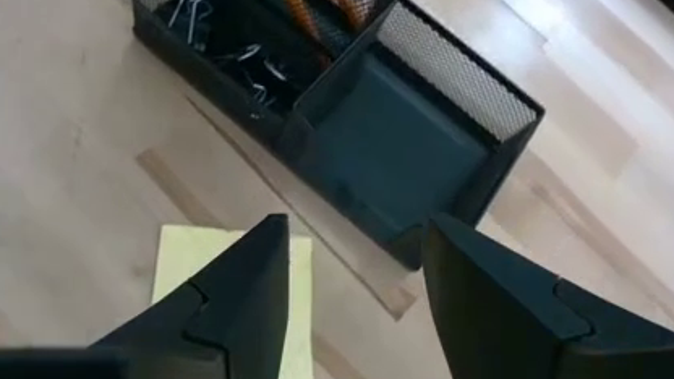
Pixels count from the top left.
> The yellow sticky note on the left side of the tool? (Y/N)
Y
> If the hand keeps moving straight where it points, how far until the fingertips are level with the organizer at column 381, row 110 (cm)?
21.1
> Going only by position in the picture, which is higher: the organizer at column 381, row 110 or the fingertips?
the organizer at column 381, row 110
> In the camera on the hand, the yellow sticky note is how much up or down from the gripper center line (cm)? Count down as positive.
7.9
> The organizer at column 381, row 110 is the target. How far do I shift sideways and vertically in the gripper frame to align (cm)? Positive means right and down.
(2.9, 3.4)
